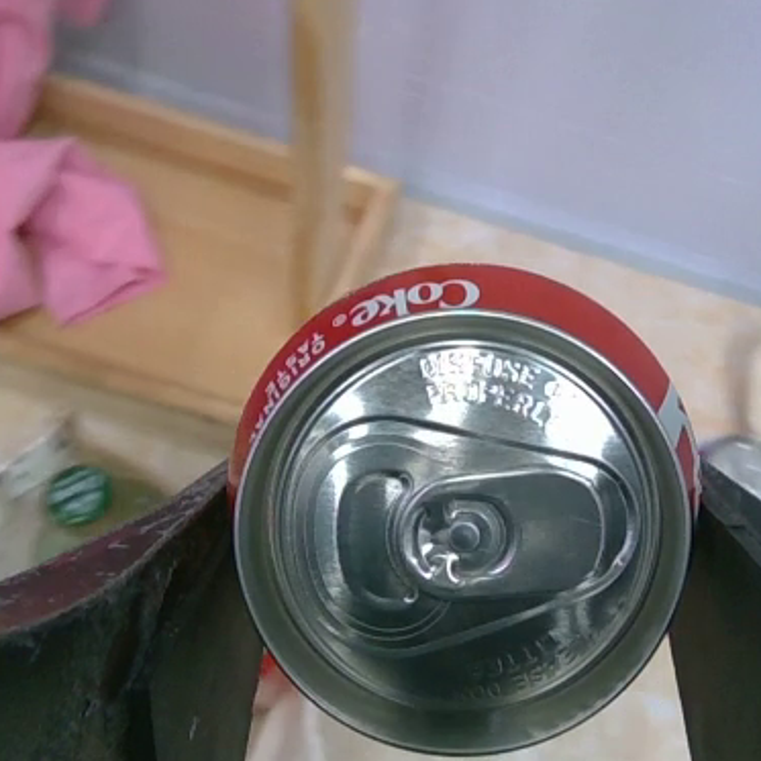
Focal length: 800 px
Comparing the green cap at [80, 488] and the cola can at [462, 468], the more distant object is the green cap.
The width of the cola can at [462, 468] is 5.4 cm.
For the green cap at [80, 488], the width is 2.5 cm.
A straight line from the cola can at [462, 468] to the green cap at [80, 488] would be 28.8 cm long.
